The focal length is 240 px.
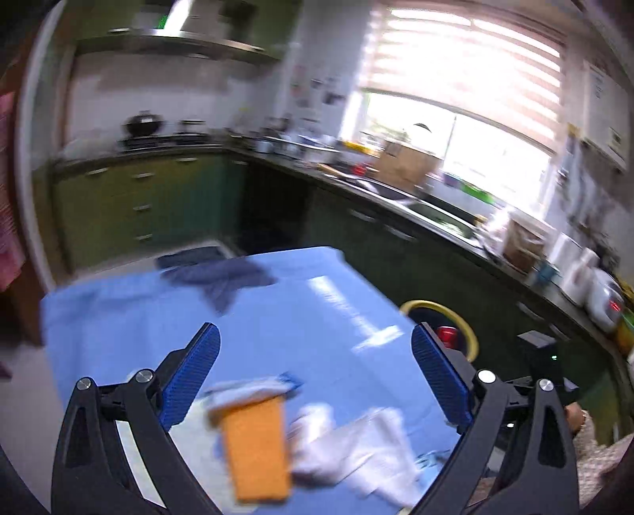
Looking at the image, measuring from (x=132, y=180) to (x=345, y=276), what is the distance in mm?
1455

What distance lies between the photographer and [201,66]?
1.42 metres

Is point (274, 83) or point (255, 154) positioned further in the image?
point (274, 83)

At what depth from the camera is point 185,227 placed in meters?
1.62

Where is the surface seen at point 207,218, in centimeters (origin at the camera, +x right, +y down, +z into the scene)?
(-82.0, -31.8, 173.2)

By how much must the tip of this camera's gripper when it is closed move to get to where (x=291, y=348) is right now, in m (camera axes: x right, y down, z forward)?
(-0.035, 0.099, 0.220)

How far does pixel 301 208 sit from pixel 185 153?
0.93 meters

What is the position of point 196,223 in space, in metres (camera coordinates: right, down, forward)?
(-0.892, -0.275, 1.681)

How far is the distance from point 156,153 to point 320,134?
115.3cm

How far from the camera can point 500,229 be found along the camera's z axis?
2.809 feet

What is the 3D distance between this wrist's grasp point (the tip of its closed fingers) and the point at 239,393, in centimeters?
17.2

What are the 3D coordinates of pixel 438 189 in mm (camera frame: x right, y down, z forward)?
(712, -406, 1241)

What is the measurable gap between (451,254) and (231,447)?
0.86 metres

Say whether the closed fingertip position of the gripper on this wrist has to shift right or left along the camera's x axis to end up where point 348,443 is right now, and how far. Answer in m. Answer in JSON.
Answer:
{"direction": "right", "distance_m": 0.039}

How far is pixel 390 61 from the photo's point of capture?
4.019ft

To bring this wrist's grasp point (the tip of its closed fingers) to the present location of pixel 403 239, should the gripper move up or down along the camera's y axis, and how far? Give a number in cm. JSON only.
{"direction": "up", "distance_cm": 11.3}

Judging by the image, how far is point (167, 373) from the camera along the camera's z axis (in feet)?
0.23

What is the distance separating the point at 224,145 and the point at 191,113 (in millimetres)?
528

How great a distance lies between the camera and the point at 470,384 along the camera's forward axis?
2.53 inches

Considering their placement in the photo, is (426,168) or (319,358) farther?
(426,168)

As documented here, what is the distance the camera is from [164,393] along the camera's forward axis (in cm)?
6.0

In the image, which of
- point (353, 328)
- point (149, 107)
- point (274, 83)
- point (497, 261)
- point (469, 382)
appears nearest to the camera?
point (469, 382)

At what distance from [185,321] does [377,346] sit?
0.32m

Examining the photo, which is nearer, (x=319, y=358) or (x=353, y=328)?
(x=319, y=358)

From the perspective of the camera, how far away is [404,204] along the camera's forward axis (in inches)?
41.10

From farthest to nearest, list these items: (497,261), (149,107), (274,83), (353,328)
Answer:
(274,83) → (149,107) → (497,261) → (353,328)

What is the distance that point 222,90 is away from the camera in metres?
1.70
